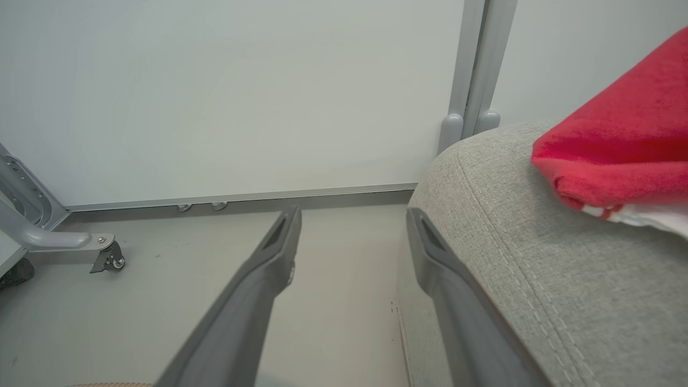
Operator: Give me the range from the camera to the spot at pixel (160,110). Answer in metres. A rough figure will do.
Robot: 0.48m
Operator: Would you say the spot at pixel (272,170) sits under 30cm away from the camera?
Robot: No
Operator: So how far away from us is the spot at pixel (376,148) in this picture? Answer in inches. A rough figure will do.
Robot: 21in
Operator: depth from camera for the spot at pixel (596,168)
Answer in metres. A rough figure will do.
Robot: 0.12m
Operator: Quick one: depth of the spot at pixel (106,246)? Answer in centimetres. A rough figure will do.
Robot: 54cm
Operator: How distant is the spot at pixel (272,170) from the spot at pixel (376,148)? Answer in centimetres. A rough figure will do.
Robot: 23cm
